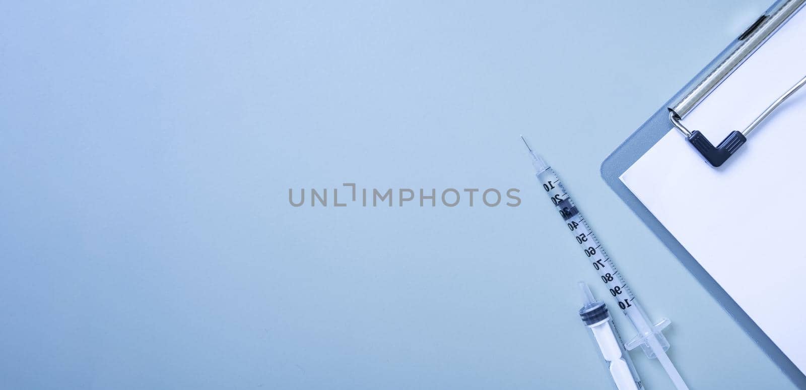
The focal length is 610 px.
sensor-to-black plastic clip grip at (707, 146) distance (inches)	8.8
sensor-to-pixel (210, 219) distance (inches)	10.0
sensor-to-pixel (594, 315) distance (inches)	9.1
sensor-to-pixel (19, 218) distance (inches)	10.3
sensor-to-pixel (67, 212) distance (inches)	10.2
